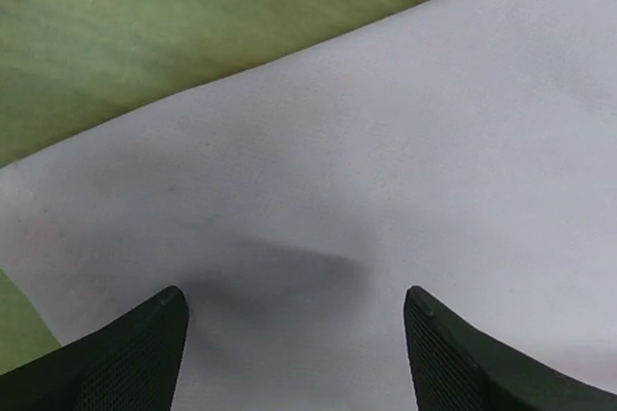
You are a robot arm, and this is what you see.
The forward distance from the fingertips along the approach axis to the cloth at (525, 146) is 43 mm.
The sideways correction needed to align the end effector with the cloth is 70 mm to the right.
